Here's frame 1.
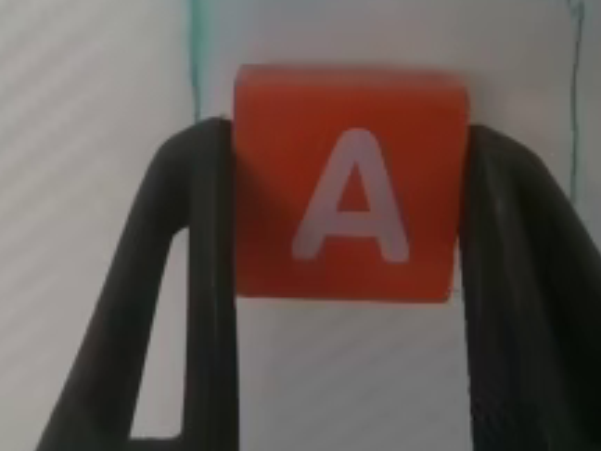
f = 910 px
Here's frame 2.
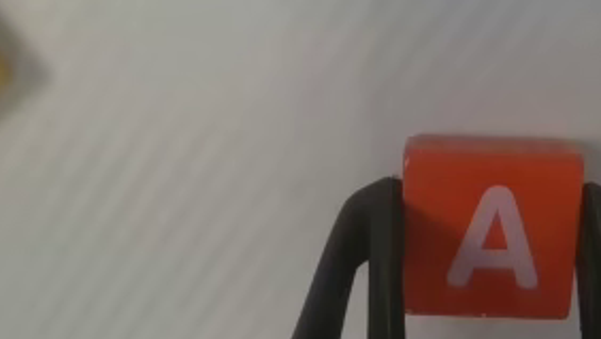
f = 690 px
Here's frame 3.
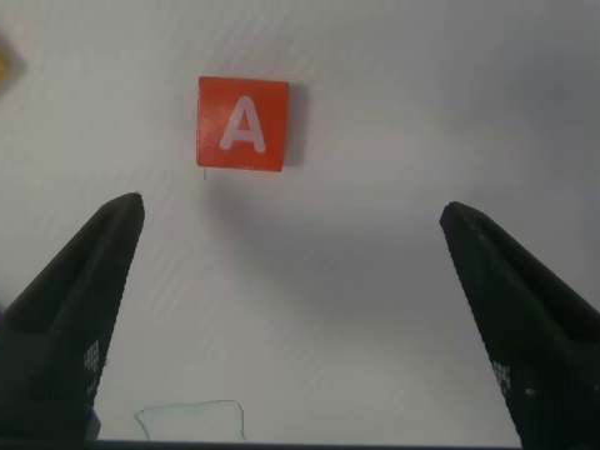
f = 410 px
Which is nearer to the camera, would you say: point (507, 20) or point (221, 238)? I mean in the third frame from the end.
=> Looks like point (221, 238).
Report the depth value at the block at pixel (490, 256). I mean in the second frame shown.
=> Close to 11.2 cm.
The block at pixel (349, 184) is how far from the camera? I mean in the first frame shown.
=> That's 11.7 cm.
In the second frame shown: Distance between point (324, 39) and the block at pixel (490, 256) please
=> Looks like 4.9 cm.
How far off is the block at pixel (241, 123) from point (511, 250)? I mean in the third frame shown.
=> It's about 8.7 cm.
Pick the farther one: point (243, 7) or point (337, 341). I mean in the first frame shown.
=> Probably point (337, 341).
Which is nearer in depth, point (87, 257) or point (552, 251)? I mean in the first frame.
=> Point (552, 251) is closest.
